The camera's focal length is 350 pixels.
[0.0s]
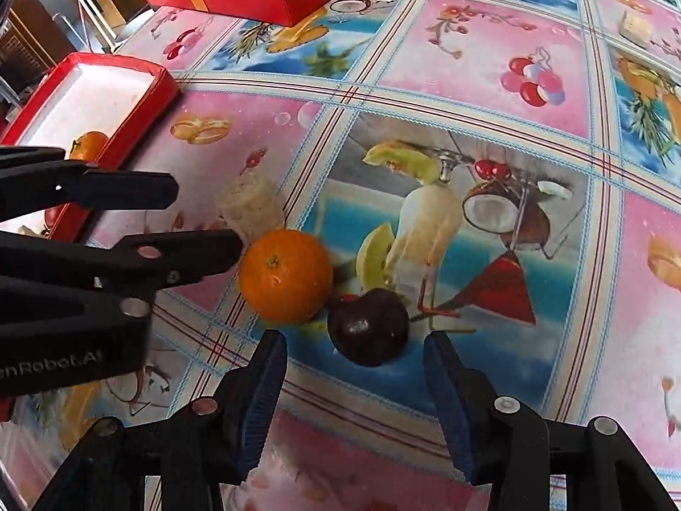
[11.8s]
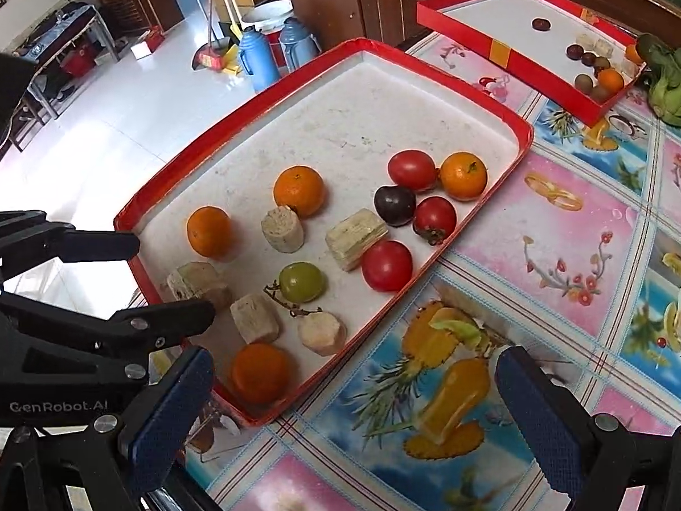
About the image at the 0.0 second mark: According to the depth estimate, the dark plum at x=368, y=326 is 11.5 cm from the camera.
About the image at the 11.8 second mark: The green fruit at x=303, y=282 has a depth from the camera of 20.9 cm.
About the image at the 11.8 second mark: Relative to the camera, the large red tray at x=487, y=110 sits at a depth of 27.0 cm.
